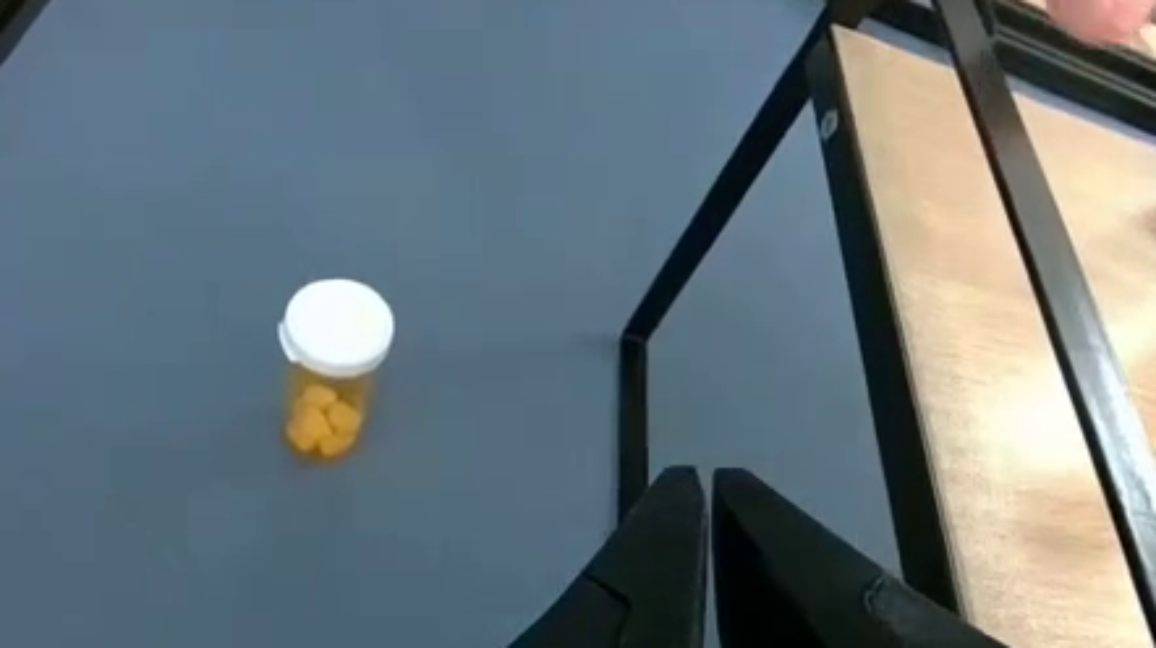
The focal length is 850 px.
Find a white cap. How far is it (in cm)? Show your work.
Position in the image: (338, 320)
Endpoints: (287, 311), (389, 345)
Size in the image = sqrt((389 - 287)**2 + (345 - 311)**2) = 108 px
Real size ~ 2.6 cm
Distance = focal length * real size / size in the image = 850 * 2.6 / 108 = 20.5 cm
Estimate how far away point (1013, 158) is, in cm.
14.2
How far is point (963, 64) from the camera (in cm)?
15.5
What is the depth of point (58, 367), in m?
0.241
